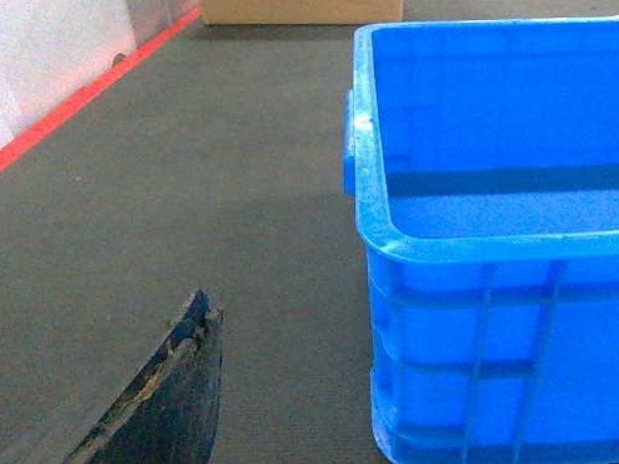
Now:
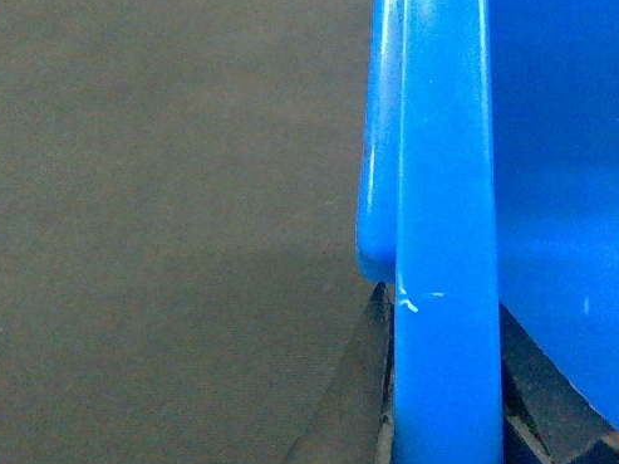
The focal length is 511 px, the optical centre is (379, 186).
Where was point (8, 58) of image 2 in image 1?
[113, 131]
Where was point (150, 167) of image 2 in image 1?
[249, 202]
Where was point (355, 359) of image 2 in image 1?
on the gripper
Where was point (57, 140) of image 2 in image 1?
[161, 183]
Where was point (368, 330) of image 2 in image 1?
on the gripper
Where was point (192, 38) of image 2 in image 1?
[277, 119]
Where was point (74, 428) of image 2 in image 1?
hidden
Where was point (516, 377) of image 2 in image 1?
on the gripper
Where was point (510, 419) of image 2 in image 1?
on the gripper
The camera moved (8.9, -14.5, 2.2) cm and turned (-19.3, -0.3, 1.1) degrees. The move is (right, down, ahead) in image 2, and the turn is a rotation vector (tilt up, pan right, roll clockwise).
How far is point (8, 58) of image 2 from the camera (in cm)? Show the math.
Same point in image 1: (113, 131)
Lens distortion: small
Corrected for the turn = (113, 131) rotated by (19.3, 0.3, -1.1) degrees = (87, -51)
Parallax in y = -51 − 58 = -109 px
Pixels from centre = -51 − 186 = -237 px
Depth = (focal length × move down − pixels from centre × move ahead) ÷ parallax = (511 × (-14.5) − (-237) × 2.2) ÷ (-109) = (-7409.5 − (-521.4)) ÷ (-109) = -6888.1 ÷ (-109) = 63.2 cm
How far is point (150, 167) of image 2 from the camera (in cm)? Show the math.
Same point in image 1: (249, 202)
Lens distortion: small
Corrected for the turn = (249, 202) rotated by (19.3, 0.3, -1.1) degrees = (244, 28)
Parallax in y = 28 − 167 = -139 px
Pixels from centre = 28 − 186 = -158 px
Depth = (focal length × move down − pixels from centre × move ahead) ÷ parallax = (511 × (-14.5) − (-158) × 2.2) ÷ (-139) = (-7409.5 − (-347.6)) ÷ (-139) = -7061.9 ÷ (-139) = 50.8 cm
